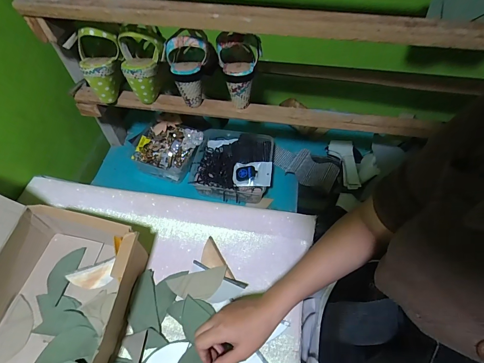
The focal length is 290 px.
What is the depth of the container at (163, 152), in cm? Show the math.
Endpoints: (137, 140), (192, 160)
Actual size ≈ 16.3 cm
Size in pixels = √((192 − 137)² + (160 − 140)²) = 59 px
Depth = focal length × actual size / size in pixels = 290 × 16.3 / 59 = 80.1 cm
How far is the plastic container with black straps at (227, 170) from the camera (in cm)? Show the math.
Endpoints: (191, 167), (272, 167)
Actual size ≈ 22.0 cm
Size in pixels = 272 − 191 = 81 px
Depth = focal length × actual size / size in pixels = 290 × 22.0 / 81 = 78.8 cm
